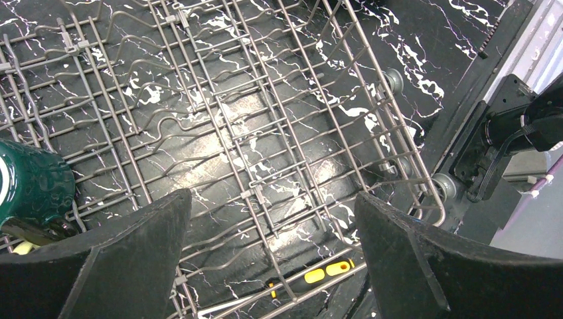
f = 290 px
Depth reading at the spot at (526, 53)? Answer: about 460 mm
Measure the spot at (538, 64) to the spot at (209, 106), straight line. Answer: about 528 mm
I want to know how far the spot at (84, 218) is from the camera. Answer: about 308 mm
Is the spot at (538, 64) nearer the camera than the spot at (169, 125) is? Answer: no
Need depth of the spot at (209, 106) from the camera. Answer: about 341 mm
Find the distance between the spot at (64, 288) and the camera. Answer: about 59 mm
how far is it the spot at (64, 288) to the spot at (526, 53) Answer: about 636 mm
